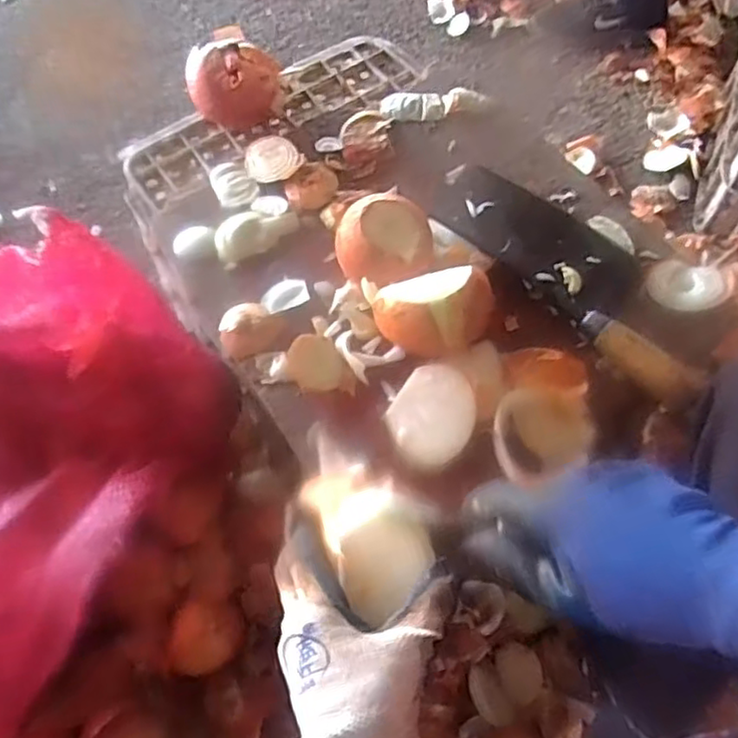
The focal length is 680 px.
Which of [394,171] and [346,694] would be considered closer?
[346,694]

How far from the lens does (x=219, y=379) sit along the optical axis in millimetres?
660

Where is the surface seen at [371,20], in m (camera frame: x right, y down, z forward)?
(0.004, -0.571, 1.119)

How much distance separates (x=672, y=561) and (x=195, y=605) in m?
0.470

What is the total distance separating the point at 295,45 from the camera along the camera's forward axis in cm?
112.1

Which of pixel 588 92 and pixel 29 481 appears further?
pixel 588 92

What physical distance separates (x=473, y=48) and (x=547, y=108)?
19.2cm

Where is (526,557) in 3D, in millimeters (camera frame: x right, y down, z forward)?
(81, 96, 350)

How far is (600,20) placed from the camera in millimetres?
1024

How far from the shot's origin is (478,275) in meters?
0.497

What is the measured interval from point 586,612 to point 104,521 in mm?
405

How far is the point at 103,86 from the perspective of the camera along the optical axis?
108.1cm

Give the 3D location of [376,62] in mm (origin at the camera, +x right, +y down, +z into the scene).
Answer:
(8, -315, 703)

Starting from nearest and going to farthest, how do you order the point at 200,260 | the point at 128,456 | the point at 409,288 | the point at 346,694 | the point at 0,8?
1. the point at 346,694
2. the point at 409,288
3. the point at 200,260
4. the point at 128,456
5. the point at 0,8

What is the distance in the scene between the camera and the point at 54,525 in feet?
1.964

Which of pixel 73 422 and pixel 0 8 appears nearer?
pixel 73 422

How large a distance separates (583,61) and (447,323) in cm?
74.5

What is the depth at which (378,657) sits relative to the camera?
344 millimetres

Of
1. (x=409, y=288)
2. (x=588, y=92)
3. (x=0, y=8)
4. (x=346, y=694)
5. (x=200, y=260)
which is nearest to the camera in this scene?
(x=346, y=694)

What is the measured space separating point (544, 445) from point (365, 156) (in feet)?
1.023

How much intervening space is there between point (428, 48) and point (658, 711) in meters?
0.985

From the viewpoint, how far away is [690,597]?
0.299 metres

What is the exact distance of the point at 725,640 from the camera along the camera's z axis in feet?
0.949
